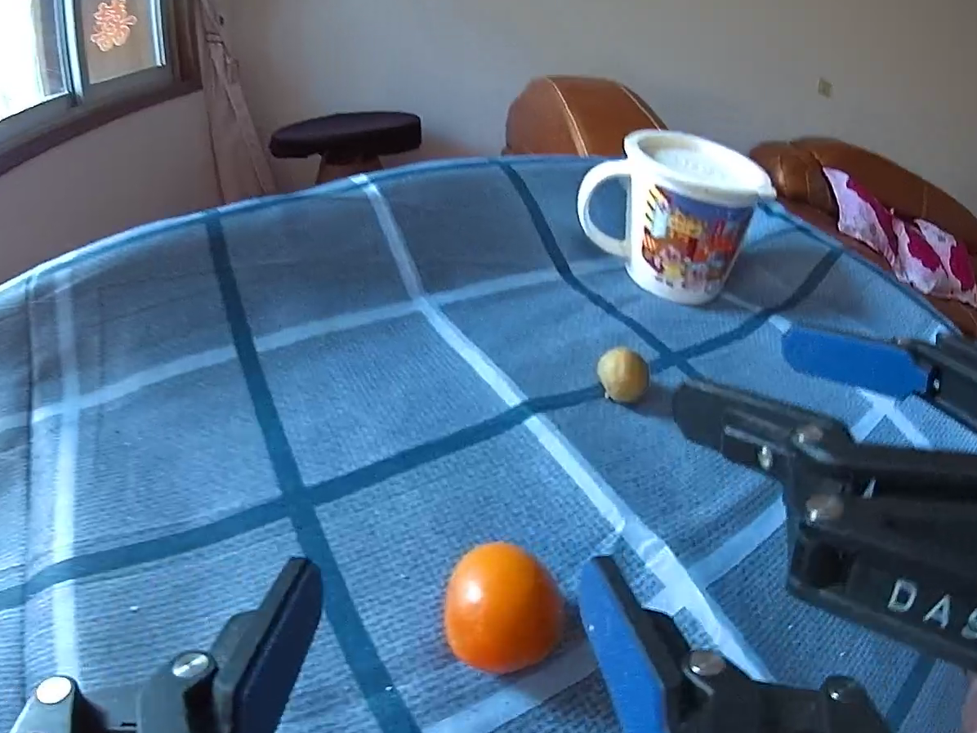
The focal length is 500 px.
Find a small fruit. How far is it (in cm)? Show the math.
Location: (623, 375)
Edge pixels: (615, 347), (634, 404)
Apparent size = √((634 − 615)² + (404 − 347)²) = 60 px
Real size ≈ 2.8 cm
Depth = focal length × real size / apparent size = 500 × 2.8 / 60 = 23.3 cm
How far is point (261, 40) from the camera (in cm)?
163.2
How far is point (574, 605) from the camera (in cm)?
15.5
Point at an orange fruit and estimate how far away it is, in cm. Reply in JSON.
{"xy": [502, 606], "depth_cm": 12.6}
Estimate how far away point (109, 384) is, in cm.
21.9
